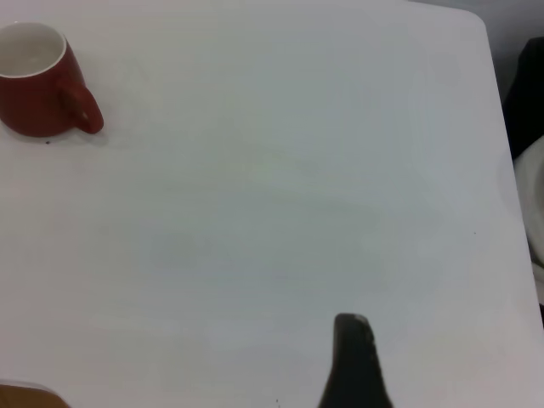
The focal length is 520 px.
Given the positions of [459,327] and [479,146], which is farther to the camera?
[479,146]

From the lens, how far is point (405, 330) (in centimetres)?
48.4

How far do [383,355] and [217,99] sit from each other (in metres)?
0.342

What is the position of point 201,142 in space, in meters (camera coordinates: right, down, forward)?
(-0.073, -0.074, 0.579)

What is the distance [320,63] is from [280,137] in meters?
0.135

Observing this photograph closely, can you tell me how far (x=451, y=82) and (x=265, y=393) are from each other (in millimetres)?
452

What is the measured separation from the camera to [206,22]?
0.682 metres

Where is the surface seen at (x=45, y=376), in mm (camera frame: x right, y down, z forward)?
(-186, 141, 437)

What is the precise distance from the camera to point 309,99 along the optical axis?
62.8cm

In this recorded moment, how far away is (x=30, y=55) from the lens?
540 millimetres

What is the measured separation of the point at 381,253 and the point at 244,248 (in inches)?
5.46

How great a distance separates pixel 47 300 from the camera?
0.471 metres

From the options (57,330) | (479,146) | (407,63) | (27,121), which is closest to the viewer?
(57,330)

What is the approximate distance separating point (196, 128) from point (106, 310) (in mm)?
228

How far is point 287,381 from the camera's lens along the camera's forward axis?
451 millimetres

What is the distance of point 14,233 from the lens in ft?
1.648

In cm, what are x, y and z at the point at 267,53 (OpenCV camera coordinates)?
(0.0, -19.7, 66.1)

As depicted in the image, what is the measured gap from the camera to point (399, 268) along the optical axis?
0.517m

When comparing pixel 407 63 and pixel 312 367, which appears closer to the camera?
pixel 312 367

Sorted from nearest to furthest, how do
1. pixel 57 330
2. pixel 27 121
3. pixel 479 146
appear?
1. pixel 57 330
2. pixel 27 121
3. pixel 479 146

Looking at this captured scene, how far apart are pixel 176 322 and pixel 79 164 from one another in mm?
206

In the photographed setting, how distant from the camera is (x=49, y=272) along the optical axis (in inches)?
19.08

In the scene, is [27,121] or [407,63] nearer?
[27,121]
